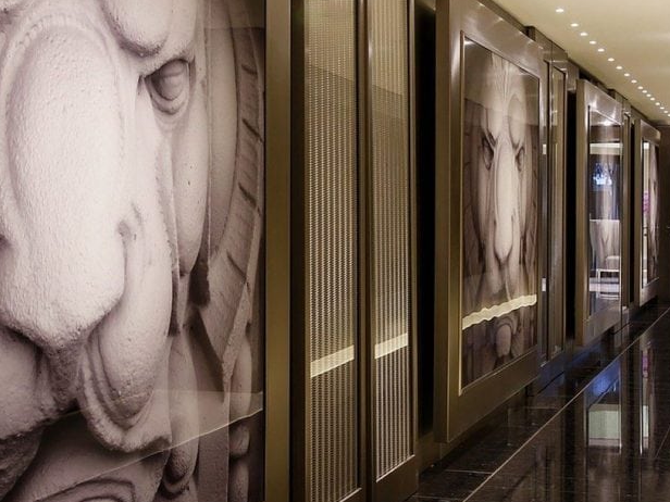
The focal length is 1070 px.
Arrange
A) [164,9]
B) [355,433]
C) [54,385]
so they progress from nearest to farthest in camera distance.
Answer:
[54,385], [164,9], [355,433]

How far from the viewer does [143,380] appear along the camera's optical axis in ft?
10.7

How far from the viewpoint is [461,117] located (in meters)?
6.18

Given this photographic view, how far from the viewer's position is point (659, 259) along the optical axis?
18.5 meters

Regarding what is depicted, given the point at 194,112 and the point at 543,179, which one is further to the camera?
the point at 543,179

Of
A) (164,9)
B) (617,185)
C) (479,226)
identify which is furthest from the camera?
(617,185)

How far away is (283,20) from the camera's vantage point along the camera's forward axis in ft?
14.0

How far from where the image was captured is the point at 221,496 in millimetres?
3832

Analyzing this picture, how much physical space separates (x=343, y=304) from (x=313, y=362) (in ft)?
1.29

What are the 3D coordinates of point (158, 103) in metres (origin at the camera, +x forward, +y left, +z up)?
(3.34, 0.56, 0.46)

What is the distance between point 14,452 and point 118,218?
741mm

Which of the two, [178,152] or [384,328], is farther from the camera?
[384,328]

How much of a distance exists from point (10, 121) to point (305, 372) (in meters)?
2.04

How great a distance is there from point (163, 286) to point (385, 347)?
213cm

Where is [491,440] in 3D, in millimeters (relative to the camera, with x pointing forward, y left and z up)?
(7105, -1027, -1248)

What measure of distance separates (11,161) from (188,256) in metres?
0.97

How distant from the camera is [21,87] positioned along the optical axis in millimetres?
2692

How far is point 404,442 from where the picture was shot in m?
5.60

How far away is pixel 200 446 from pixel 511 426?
432cm

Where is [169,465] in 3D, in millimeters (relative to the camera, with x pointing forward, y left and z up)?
(3431, 528, -683)

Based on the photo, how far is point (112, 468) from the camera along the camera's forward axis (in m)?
3.14

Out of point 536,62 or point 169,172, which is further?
point 536,62

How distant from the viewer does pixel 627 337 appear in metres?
13.0
